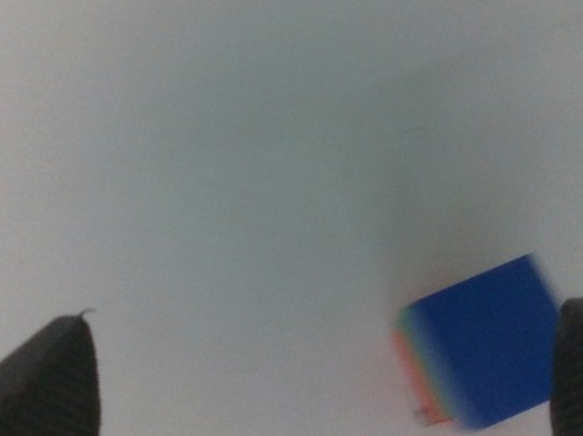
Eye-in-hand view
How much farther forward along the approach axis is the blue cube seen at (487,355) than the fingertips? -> Still 0.130 metres.
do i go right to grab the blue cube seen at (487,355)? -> Yes.
